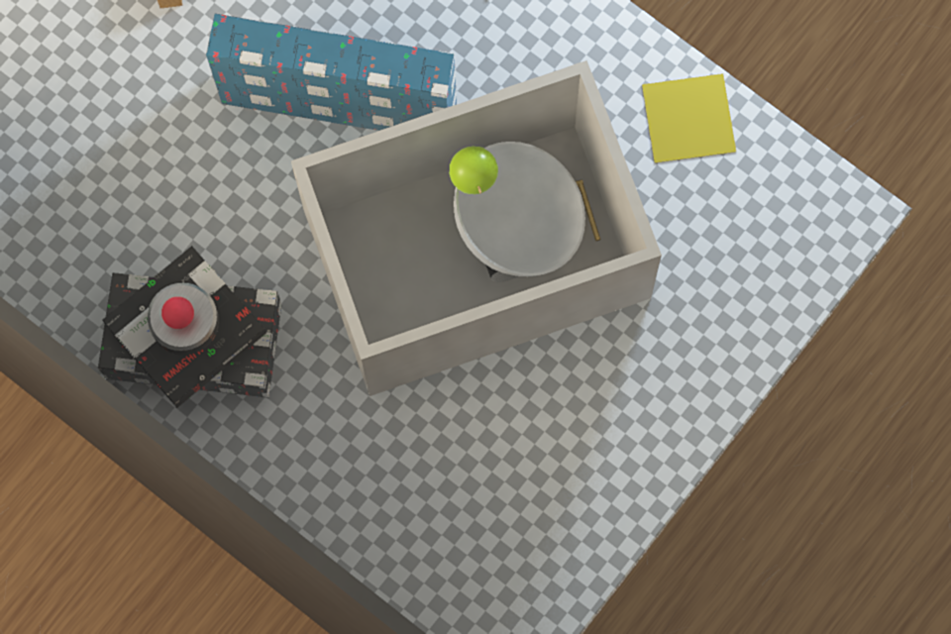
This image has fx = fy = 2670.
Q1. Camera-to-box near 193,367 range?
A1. approximately 3.28 m

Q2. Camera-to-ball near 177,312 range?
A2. approximately 3.22 m

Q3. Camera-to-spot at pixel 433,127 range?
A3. approximately 3.24 m

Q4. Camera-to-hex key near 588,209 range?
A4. approximately 3.42 m

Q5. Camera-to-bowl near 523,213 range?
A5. approximately 3.38 m

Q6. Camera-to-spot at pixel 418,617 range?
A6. approximately 3.31 m

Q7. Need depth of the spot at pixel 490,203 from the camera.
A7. approximately 3.36 m

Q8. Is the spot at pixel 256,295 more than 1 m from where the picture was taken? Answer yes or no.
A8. yes

